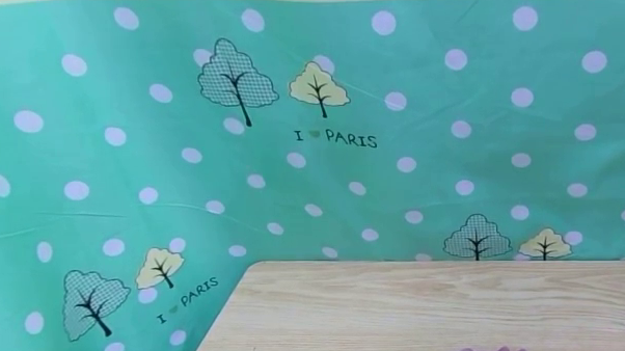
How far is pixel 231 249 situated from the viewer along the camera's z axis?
846 mm

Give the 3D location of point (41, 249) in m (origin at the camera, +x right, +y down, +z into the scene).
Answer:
(-0.305, 0.096, 0.636)

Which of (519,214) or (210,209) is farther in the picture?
(210,209)

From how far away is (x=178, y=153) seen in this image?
74.8cm

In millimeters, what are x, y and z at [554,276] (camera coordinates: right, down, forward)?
(358, 166, 658)

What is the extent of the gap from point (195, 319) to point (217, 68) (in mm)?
452

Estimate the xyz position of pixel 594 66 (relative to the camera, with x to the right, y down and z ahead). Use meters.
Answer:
(0.318, -0.140, 0.506)

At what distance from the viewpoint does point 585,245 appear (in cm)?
66.4

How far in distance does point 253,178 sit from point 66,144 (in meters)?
0.228

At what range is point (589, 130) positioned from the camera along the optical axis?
0.555 meters

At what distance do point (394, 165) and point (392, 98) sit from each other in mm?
109

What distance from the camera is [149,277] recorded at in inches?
30.28

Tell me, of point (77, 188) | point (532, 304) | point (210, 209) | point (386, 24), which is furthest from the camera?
point (210, 209)

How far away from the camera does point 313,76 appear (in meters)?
0.608

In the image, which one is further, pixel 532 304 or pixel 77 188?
pixel 77 188

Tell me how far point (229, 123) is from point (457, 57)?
1.056ft

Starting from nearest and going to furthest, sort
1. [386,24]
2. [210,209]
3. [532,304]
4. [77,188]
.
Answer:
[386,24] < [532,304] < [77,188] < [210,209]

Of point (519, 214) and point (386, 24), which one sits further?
point (519, 214)

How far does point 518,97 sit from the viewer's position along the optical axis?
56.2cm

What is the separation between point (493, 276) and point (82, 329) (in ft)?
1.854

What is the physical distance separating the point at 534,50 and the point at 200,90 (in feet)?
1.395

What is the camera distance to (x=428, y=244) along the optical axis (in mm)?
738

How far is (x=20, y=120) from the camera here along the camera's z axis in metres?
0.624
